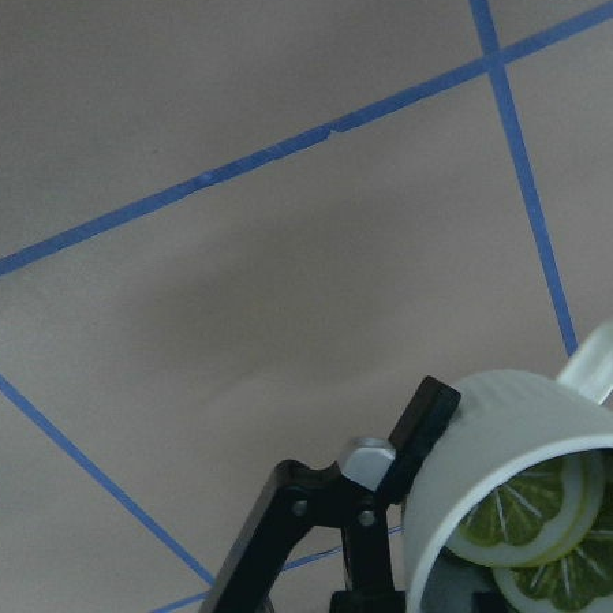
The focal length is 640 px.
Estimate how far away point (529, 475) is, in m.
0.220
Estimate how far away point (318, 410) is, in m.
0.513
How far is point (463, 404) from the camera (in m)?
0.225
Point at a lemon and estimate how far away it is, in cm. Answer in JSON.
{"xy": [538, 514], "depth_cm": 22.0}
